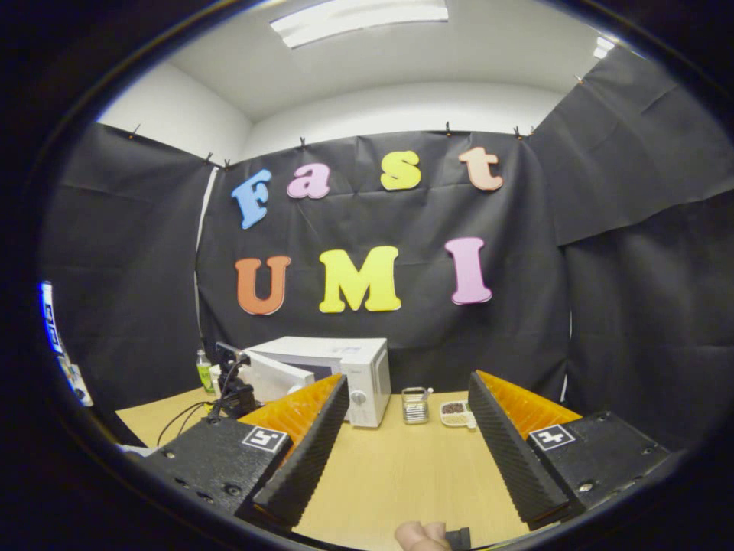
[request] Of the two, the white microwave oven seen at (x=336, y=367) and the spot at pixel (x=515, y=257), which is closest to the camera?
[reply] the white microwave oven seen at (x=336, y=367)
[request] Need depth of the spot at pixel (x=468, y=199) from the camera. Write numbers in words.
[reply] eight hundred thirty millimetres
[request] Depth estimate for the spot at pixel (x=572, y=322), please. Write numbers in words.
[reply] six hundred sixty-four millimetres
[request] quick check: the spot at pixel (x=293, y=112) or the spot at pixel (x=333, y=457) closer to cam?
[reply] the spot at pixel (x=333, y=457)
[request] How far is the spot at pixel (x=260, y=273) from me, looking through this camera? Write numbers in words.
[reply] one thousand sixty millimetres
